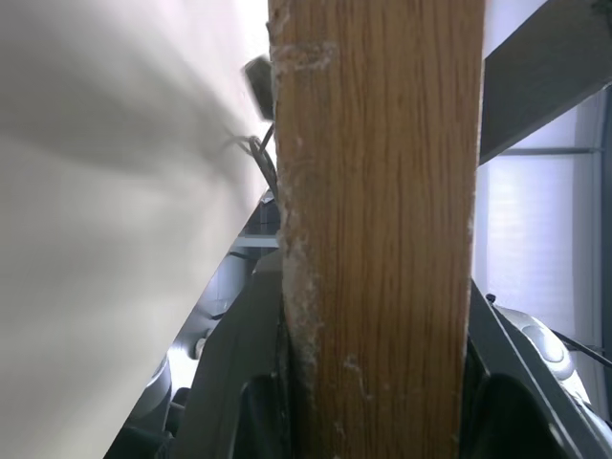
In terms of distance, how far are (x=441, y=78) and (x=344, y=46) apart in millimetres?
16

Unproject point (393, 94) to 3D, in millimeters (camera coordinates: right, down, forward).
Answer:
(13, -21, 58)

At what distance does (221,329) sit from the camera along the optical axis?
6.2 centimetres

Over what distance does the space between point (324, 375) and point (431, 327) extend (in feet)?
0.061

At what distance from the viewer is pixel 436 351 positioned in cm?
5.9

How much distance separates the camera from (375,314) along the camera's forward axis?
59mm

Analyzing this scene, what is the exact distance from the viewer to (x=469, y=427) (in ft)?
0.201

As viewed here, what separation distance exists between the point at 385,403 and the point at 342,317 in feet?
0.053

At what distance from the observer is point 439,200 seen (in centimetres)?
5.8

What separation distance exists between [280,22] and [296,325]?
4.8 cm

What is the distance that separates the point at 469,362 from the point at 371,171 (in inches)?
1.37

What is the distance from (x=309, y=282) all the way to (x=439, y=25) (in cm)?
4.4

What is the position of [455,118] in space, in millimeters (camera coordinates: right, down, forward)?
(23, -18, 58)

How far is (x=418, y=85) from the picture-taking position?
0.190 ft

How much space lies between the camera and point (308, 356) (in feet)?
0.199

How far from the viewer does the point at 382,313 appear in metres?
0.059

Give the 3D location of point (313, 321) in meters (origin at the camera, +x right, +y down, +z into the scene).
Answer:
(0.001, 0.014, 0.060)

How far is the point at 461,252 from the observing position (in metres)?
0.059
